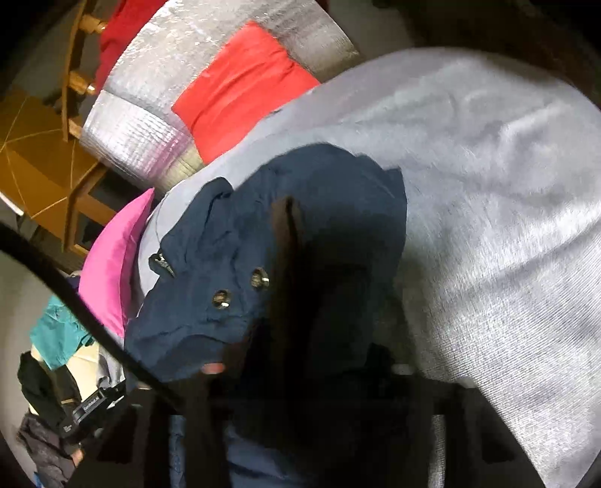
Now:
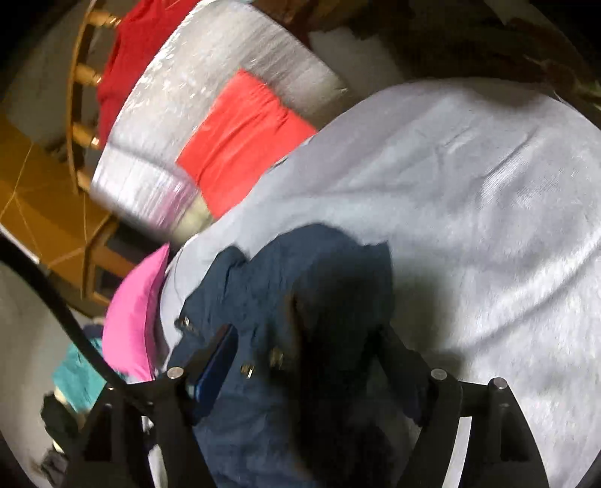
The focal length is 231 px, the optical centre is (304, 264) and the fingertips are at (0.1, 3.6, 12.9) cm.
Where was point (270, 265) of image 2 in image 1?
[260, 186]
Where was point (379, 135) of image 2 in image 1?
[390, 83]
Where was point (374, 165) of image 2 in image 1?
[384, 105]
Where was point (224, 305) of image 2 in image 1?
[204, 238]
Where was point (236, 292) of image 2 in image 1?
[219, 221]
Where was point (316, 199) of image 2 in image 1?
[318, 131]
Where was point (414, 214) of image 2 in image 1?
[427, 145]
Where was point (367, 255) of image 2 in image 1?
[376, 169]
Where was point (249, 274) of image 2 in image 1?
[234, 201]
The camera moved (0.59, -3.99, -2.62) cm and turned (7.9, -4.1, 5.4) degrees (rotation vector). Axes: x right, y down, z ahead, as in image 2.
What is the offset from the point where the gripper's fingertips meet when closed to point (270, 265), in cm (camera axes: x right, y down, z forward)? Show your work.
In image 1: (260, 186)
Lens distortion: too large to triangulate
Depth ~ 23.2 cm
Right of the camera = (x - centre x) * depth / focal length = (270 - 304) * 23.2 / 231 = -3.4 cm
Down from the camera = (y - centre y) * depth / focal length = (265 - 264) * 23.2 / 231 = 0.1 cm
From the fingertips = (right, down, depth) - fingertips = (-3.4, 0.1, 23.2) - (0.1, 3.6, 12.9) = (-3.5, -3.5, 10.3) cm
Between the fingers? no
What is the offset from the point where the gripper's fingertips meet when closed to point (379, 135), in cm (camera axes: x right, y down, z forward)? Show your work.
In image 1: (390, 83)
Lens distortion: too large to triangulate
Depth ~ 26.0 cm
Right of the camera ~ 9.9 cm
Down from the camera ~ -17.0 cm
From the fingertips = (right, down, depth) - fingertips = (9.9, -17.0, 26.0) - (0.1, 3.6, 12.9) = (9.8, -20.6, 13.1) cm
Between the fingers? no
